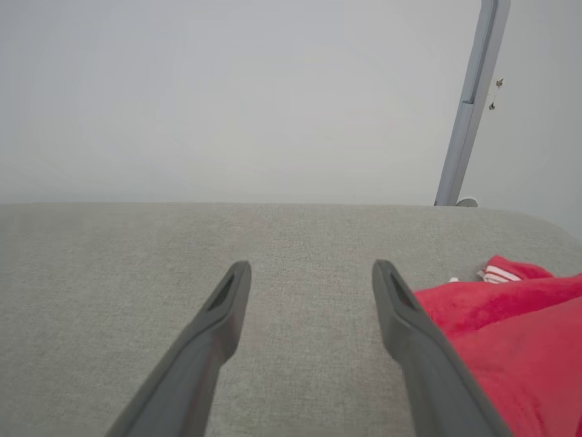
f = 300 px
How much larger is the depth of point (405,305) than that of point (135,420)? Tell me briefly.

Roughly 2.6 cm.

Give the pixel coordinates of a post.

(471,103)

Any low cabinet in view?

Nope

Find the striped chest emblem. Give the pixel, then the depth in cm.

I can't find the striped chest emblem in this picture.

